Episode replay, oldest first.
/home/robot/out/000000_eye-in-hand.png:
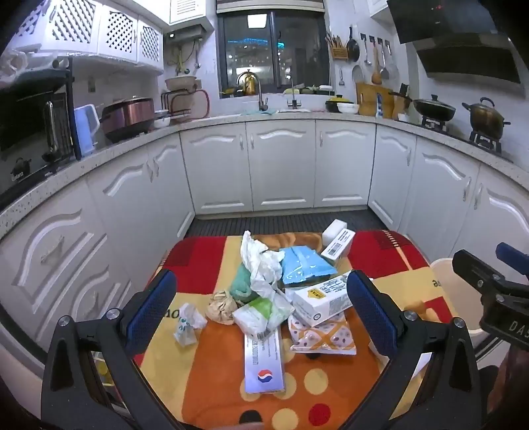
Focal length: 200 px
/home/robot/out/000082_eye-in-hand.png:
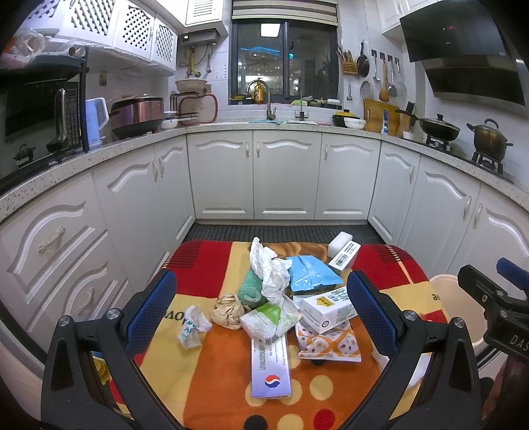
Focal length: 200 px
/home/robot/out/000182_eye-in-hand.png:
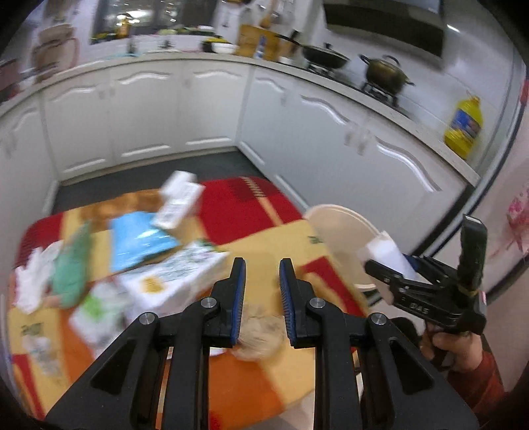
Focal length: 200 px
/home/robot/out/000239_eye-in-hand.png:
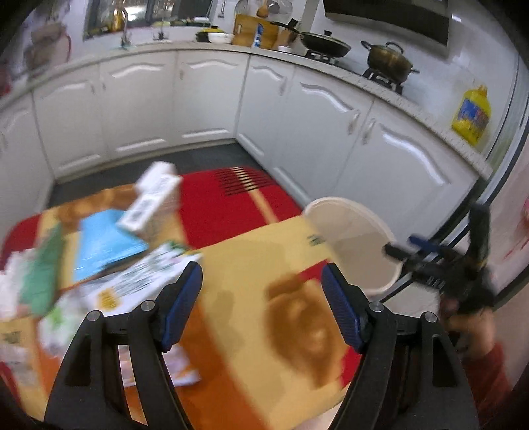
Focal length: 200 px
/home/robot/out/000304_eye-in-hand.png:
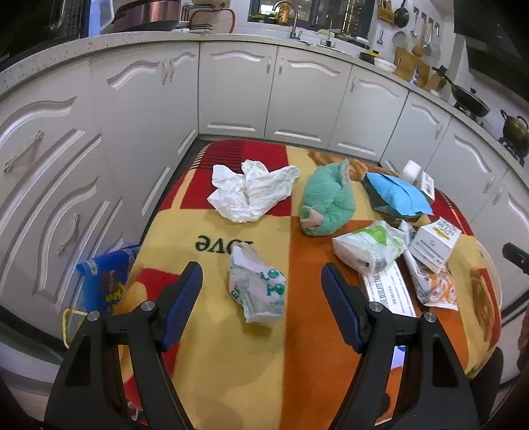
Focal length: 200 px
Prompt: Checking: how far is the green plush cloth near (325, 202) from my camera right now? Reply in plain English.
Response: I'd say 197 millimeters.

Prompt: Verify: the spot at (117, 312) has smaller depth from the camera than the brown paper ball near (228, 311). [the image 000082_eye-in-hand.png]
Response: Yes.

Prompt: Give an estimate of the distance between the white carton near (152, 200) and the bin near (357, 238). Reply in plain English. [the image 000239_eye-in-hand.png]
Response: Estimated: 518 millimeters.

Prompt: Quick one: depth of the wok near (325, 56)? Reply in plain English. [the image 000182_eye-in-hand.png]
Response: The wok near (325, 56) sits about 869 millimeters away.

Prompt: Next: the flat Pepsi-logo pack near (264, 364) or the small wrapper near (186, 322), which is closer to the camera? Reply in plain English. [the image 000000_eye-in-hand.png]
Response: The flat Pepsi-logo pack is closer.

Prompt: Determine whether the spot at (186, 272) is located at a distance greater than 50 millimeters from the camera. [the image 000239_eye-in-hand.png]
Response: Yes.

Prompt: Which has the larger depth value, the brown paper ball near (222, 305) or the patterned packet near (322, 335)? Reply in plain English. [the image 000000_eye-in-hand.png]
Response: My answer is the brown paper ball.

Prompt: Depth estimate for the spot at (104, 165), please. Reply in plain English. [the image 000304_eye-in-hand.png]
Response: The camera is 405 millimeters from the spot at (104, 165).

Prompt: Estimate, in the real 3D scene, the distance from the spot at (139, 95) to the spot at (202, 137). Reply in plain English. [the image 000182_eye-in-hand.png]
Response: They're about 566 millimeters apart.

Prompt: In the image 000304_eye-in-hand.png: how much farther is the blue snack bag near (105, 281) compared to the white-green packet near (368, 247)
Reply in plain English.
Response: Around 204 millimeters deeper.

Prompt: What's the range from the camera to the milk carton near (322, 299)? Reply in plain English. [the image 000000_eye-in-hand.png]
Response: Roughly 237 millimeters.

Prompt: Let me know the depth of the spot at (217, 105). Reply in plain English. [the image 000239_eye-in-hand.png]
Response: It's roughly 1185 millimeters from the lens.

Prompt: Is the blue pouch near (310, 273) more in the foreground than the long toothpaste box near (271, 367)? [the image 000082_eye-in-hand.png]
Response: No.

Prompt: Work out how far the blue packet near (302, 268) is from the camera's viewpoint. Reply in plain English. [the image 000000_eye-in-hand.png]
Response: Somewhere near 308 millimeters.

